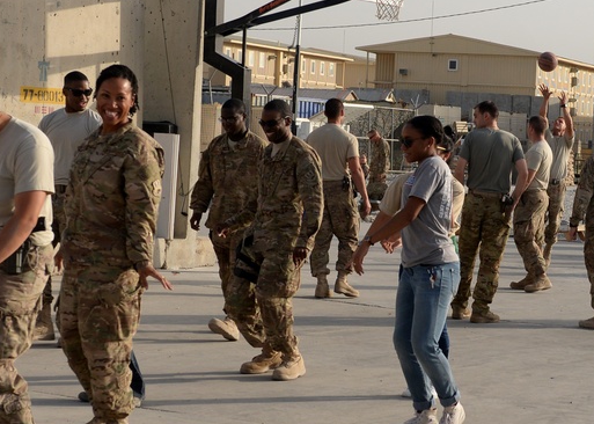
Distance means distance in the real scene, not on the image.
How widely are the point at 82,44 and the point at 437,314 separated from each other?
9132mm

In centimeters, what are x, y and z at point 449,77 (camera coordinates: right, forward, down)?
(886, 8123, -783)

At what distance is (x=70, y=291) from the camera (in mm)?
6711

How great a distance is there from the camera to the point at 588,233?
1245cm

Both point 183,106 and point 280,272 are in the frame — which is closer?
point 280,272

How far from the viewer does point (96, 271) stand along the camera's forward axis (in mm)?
6637

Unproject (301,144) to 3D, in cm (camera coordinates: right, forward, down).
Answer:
(3, 905, -44)

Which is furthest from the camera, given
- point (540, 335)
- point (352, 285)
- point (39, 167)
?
point (352, 285)

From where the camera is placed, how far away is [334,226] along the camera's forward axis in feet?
45.2

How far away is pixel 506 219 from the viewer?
40.6 feet

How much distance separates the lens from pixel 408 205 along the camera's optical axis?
7.52 m

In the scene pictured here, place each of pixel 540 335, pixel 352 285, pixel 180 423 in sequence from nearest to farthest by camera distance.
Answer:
pixel 180 423 → pixel 540 335 → pixel 352 285

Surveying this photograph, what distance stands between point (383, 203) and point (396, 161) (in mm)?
34298

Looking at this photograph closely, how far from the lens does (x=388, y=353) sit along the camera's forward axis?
10.5 m

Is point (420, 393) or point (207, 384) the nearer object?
point (420, 393)

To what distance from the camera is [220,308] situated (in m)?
12.7

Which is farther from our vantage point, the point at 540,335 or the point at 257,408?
the point at 540,335

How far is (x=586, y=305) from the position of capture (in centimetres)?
1435

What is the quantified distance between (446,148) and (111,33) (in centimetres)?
749

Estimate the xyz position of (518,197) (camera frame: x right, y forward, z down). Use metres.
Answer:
(1.94, 12.29, -0.12)

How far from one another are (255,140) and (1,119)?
4.35 m

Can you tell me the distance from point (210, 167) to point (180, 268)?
6259mm

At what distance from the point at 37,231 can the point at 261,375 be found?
149 inches
